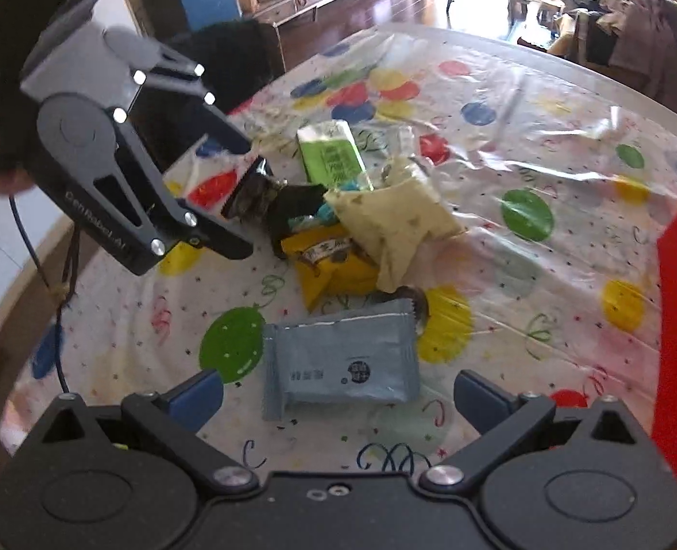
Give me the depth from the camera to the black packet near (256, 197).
About 9.7 inches.

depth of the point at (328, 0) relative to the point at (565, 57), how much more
About 45.5 inches.

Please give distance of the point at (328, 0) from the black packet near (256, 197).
About 131.4 inches.

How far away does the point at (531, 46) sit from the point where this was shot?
About 71.5 inches.

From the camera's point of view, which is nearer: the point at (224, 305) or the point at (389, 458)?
The point at (389, 458).

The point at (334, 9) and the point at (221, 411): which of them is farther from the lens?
The point at (334, 9).

